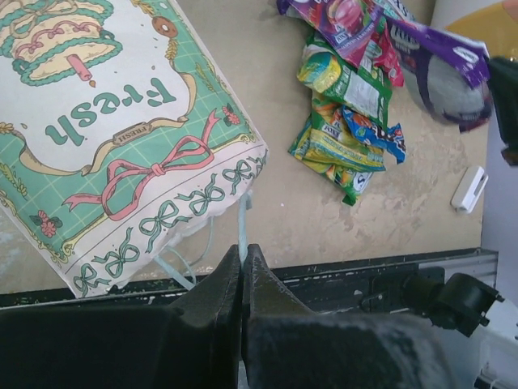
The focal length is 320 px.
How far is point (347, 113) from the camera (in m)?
0.43
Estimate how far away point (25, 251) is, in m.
0.34
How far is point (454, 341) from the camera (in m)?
0.68
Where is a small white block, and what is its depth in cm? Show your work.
Location: (469, 189)
Edges: (460, 183), (481, 194)
Size in pixels = √((481 - 460)² + (194 - 183)²) = 24 px
Real size ≈ 4.7 cm
Distance from the camera = focal length × real size / size in pixels = 320 × 4.7 / 24 = 62.7 cm
